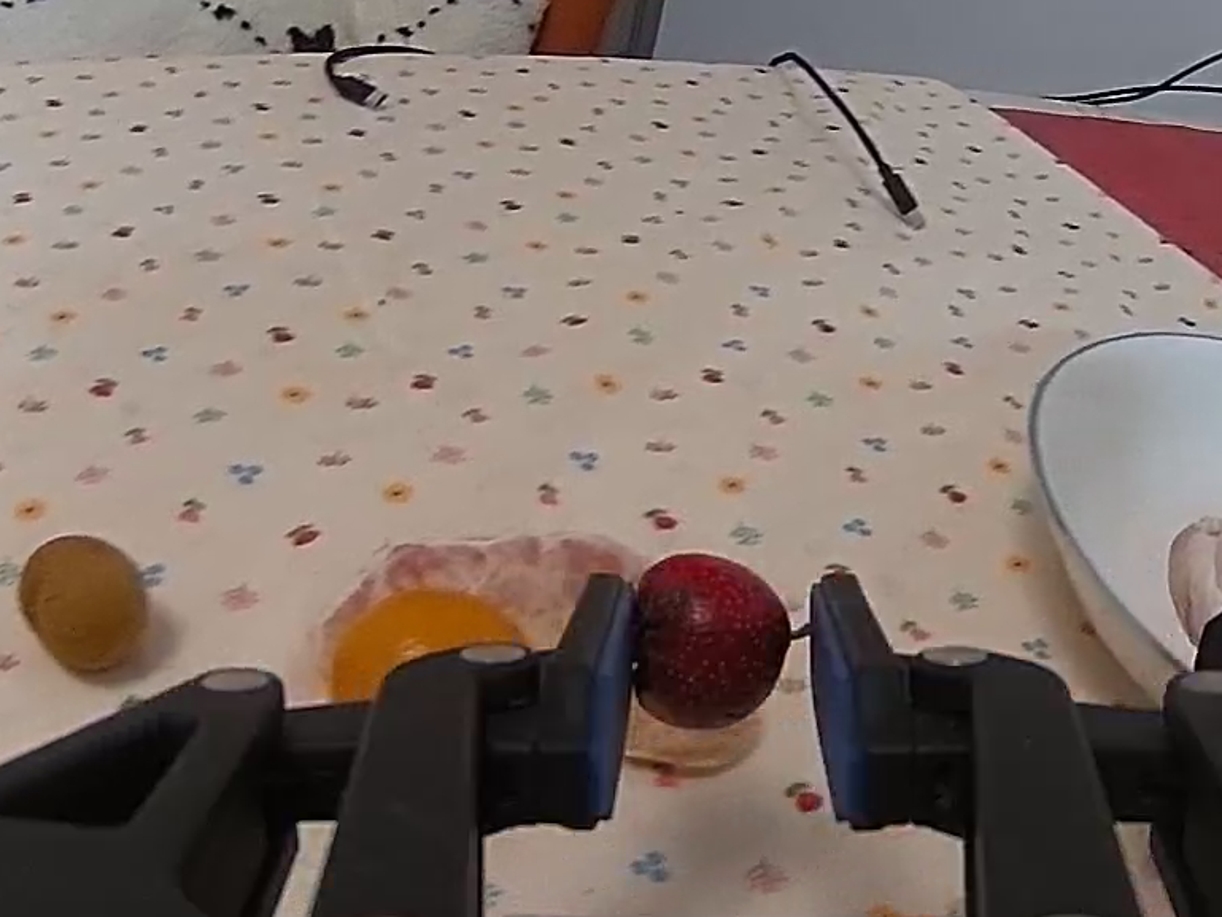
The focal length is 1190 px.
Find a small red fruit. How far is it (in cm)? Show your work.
Position in the image: (709, 626)
Edges: (711, 729), (715, 557)
Span in the image = √((715 - 711)² + (729 - 557)²) = 172 px
Real span ≈ 2.2 cm
Depth = focal length · real span / span in the image = 1190 · 2.2 / 172 = 15.2 cm
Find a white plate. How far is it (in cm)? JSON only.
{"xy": [1151, 434], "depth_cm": 34.5}
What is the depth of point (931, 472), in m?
0.340
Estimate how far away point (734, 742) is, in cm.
23.1
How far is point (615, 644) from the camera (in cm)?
12.9
